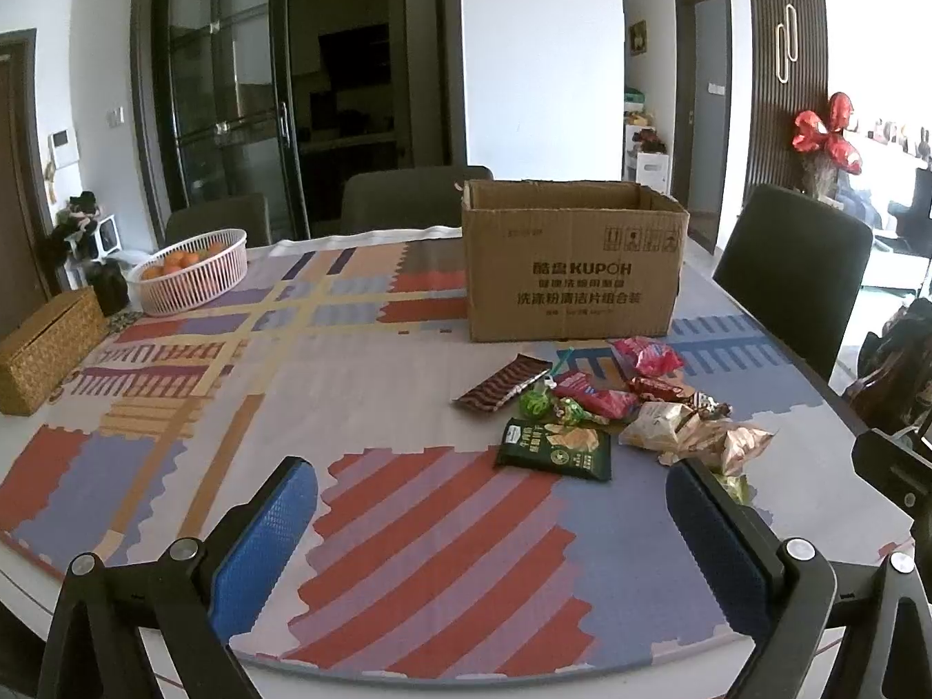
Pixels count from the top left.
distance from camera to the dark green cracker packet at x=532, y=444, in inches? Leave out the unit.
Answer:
12.6
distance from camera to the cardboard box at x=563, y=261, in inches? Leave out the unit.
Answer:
16.3
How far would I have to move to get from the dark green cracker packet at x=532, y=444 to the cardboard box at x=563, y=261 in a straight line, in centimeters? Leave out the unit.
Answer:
18.8
